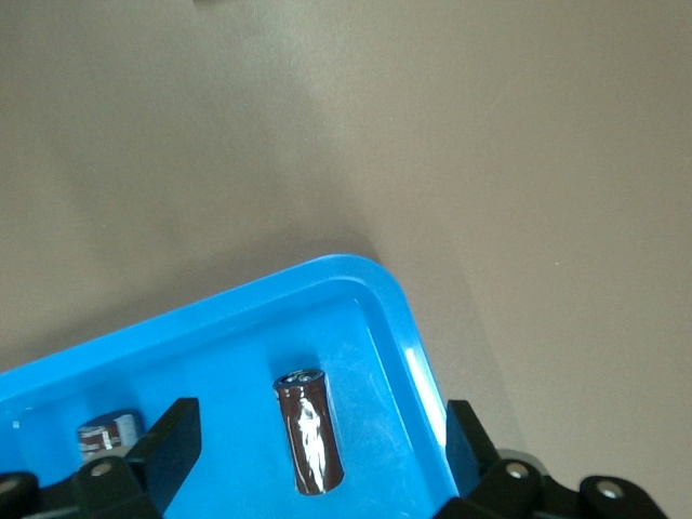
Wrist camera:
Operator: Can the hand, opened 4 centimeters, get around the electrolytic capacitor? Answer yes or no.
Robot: yes
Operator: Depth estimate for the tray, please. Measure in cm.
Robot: 22.3 centimeters
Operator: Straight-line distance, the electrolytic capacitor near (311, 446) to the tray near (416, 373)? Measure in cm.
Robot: 6.7 centimeters
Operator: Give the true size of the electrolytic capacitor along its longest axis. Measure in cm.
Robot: 6.6 centimeters
